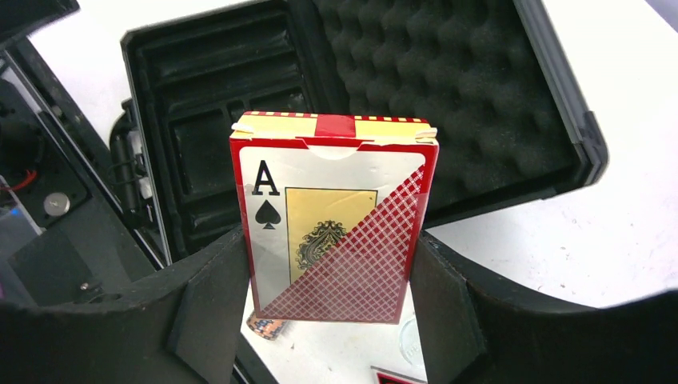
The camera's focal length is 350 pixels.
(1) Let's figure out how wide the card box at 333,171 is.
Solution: 6.4 cm
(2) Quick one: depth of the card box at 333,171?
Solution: 11.2 cm
